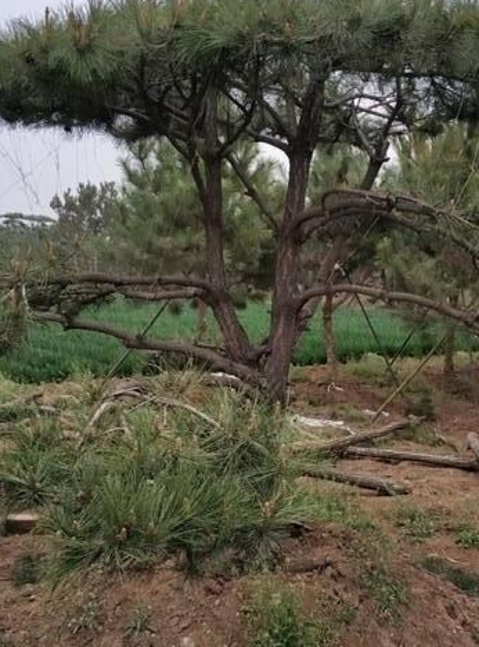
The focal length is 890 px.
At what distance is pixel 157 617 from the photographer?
3005mm

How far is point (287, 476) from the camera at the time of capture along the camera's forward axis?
2.84 metres

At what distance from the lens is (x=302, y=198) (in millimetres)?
5574

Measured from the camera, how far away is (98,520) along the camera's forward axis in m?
2.37

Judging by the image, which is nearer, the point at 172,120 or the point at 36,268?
the point at 36,268

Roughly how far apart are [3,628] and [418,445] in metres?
4.35

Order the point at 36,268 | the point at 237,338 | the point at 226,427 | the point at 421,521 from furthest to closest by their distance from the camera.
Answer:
1. the point at 237,338
2. the point at 421,521
3. the point at 36,268
4. the point at 226,427

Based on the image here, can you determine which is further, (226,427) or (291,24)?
(291,24)

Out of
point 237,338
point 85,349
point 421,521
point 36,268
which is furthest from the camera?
point 85,349

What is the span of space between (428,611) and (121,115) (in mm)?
3824

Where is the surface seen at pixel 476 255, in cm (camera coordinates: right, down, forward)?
(106, -31, 392)

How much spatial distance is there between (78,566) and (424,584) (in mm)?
1618

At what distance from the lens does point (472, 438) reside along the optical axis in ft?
19.4

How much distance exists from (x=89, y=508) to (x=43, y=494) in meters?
0.44

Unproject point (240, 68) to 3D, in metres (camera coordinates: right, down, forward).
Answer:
(0.01, -1.33, 4.69)

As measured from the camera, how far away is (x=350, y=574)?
314 cm

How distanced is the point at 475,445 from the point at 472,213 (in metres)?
2.32

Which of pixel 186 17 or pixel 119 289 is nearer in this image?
pixel 186 17

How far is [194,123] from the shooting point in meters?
5.41

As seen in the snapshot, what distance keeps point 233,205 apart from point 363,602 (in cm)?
901

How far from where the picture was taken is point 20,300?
3396 mm

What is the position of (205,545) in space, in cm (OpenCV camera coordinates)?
(-10, 64, 256)

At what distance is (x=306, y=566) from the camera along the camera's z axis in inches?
122
